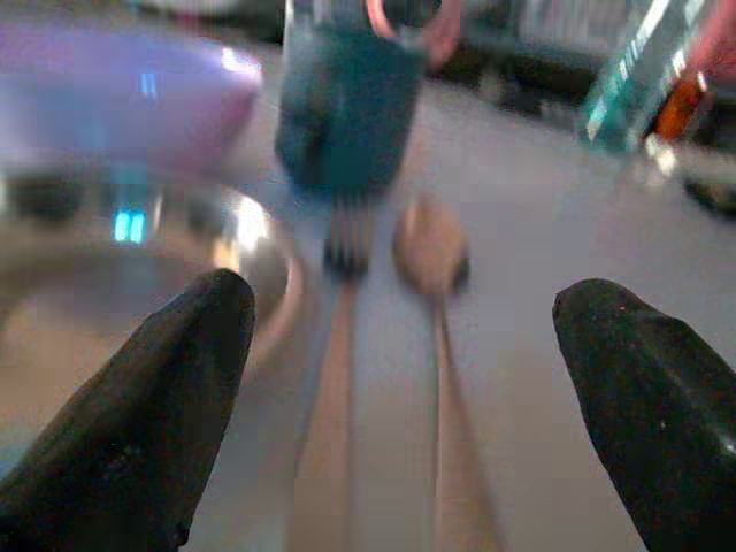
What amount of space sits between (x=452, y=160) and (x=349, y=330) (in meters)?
0.248

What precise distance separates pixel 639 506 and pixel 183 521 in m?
0.068

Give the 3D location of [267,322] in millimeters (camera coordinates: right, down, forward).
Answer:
(-37, 18, 163)

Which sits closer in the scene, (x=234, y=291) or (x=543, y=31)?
(x=234, y=291)

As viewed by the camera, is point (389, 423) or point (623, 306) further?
point (389, 423)

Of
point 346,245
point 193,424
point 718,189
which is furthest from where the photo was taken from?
point 718,189

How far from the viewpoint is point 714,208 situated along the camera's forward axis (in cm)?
40.8

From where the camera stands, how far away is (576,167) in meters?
0.440

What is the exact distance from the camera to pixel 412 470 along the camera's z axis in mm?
136

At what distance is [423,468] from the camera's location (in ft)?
0.449

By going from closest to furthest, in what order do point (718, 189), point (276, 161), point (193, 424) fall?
point (193, 424) < point (276, 161) < point (718, 189)

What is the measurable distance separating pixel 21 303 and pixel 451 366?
0.158 meters

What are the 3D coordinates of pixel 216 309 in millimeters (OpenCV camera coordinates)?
(-27, 7, 80)

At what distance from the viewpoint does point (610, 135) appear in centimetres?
51.3

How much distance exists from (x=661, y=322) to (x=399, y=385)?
101mm

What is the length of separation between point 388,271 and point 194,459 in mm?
155

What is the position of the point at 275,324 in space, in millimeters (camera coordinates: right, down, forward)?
(-34, 19, 162)

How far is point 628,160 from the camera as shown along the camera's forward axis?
49.1 centimetres

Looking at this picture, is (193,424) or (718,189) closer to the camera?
(193,424)

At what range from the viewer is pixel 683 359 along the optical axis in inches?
2.61

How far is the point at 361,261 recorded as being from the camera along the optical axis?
22.1 centimetres

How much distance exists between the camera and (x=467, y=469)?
0.454 ft

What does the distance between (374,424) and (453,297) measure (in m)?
0.084
